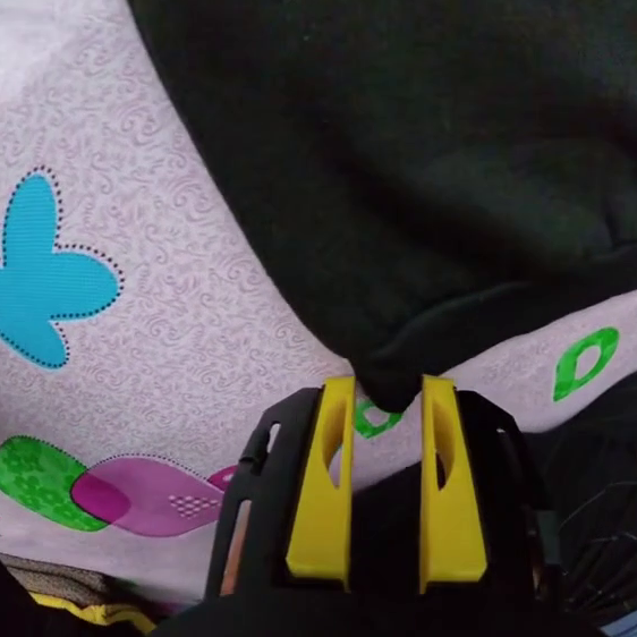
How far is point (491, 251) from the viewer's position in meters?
0.14

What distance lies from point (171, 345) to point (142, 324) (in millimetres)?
18

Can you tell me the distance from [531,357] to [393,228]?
167mm

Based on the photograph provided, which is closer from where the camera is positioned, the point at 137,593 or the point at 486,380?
the point at 486,380

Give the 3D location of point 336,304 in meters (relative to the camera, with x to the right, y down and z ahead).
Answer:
(0.008, -0.007, 0.156)

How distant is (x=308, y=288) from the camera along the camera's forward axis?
150 mm

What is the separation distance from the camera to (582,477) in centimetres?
20.1

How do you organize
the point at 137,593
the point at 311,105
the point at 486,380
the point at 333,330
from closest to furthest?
1. the point at 311,105
2. the point at 333,330
3. the point at 486,380
4. the point at 137,593

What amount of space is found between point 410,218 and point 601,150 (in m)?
0.12

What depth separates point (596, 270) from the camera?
149 millimetres

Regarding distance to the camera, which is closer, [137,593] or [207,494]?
[207,494]

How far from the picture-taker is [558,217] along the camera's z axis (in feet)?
0.43

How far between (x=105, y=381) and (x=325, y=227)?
14.5 cm

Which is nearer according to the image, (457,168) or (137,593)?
(457,168)

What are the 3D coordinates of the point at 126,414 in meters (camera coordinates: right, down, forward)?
(-0.122, 0.053, 0.175)

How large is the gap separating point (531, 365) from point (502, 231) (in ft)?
0.47

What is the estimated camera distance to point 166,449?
198 mm

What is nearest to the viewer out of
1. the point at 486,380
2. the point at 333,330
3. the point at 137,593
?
the point at 333,330

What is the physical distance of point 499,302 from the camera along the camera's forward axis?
164mm

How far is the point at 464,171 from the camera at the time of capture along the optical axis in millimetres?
122

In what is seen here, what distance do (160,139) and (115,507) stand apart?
0.29 m

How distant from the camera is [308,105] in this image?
106 millimetres

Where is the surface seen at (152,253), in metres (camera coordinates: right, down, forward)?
(-0.073, -0.031, 0.132)
